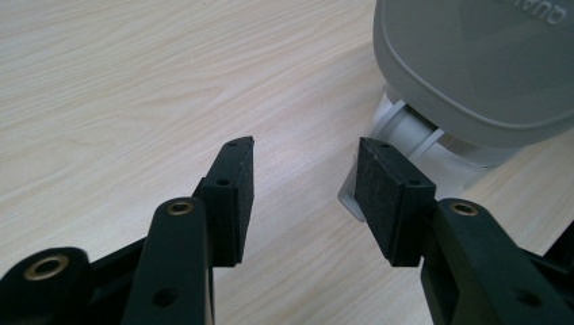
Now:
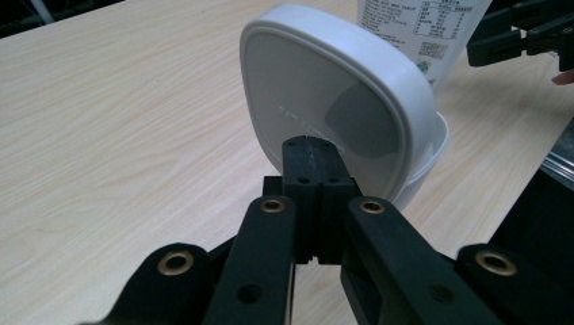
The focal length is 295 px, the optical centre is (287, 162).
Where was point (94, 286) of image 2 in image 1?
[131, 206]
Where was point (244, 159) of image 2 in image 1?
[300, 94]
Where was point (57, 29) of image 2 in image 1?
out of view
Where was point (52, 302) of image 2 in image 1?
[86, 217]
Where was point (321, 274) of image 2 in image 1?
hidden
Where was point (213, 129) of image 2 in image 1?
[266, 59]
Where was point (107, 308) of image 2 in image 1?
[146, 231]
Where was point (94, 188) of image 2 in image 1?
[132, 105]
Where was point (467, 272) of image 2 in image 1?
on the gripper
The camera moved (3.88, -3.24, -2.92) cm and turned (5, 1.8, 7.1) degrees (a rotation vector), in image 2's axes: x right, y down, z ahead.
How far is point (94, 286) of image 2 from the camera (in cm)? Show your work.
Same point in image 1: (131, 206)
Lens distortion: small
With the camera's turn undone = (131, 206) rotated by (-5, -1.8, -7.1) degrees = (124, 254)
Disparity in y = 254 − 286 = -32 px
Pixels from centre = 254 − 162 = 92 px
Depth = (focal length × move down − pixels from centre × move ahead) ÷ disparity = (295 × (-3.24) − 92 × (-2.92)) ÷ (-32) = (-955.8 − (-268.64)) ÷ (-32) = -687.16 ÷ (-32) = 21.5 cm
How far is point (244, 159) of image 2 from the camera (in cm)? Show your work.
Same point in image 1: (300, 94)
Lens distortion: small
With the camera's turn undone = (300, 94) rotated by (-5, -1.8, -7.1) degrees = (284, 120)
Disparity in x = 284 − 244 = 40 px
Pixels from centre = 284 − 287 = -3 px
Depth = (focal length × move right − pixels from centre × move ahead) ÷ disparity = (295 × 3.88 − (-3) × (-2.92)) ÷ 40 = (1144.6 − 8.76) ÷ 40 = 1135.84 ÷ 40 = 28.4 cm
